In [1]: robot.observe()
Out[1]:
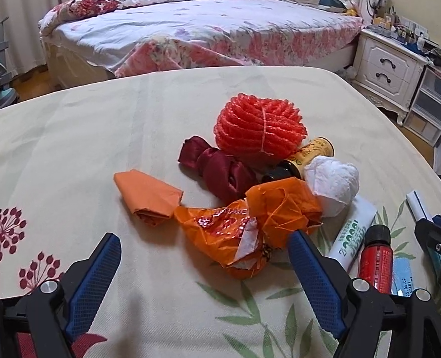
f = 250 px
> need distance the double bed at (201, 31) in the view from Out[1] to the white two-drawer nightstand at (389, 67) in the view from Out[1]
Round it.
150 cm
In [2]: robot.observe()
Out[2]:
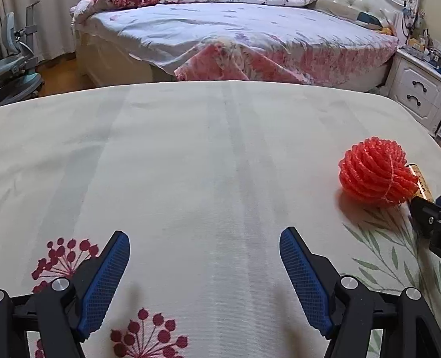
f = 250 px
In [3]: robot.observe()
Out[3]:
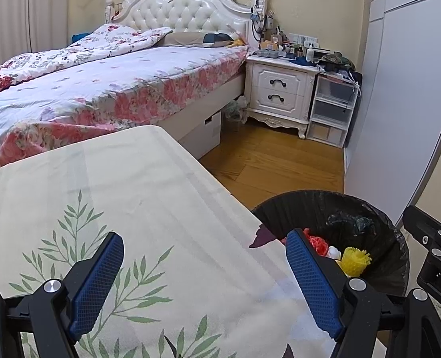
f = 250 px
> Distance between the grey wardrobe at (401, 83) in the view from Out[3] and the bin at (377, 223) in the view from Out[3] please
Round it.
63 cm
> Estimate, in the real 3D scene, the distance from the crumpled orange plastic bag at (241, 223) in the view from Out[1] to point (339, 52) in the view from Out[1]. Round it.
153 cm
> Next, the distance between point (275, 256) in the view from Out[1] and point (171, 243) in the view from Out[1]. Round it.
7 cm
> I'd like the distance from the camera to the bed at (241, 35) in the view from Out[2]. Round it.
52 cm
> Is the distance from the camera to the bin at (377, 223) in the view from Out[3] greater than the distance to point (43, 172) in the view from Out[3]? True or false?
True
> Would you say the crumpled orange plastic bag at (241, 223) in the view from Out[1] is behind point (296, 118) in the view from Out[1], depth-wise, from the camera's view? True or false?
False
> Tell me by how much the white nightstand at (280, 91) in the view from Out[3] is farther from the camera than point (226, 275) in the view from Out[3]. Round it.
150 cm
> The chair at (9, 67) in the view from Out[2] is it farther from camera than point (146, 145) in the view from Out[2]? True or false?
True
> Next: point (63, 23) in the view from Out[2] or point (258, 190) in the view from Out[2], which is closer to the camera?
Point (258, 190) in the view from Out[2]
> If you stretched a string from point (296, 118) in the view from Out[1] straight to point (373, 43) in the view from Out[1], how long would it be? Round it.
172 cm
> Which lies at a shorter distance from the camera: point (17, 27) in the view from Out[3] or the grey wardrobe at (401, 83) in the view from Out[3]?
The grey wardrobe at (401, 83) in the view from Out[3]
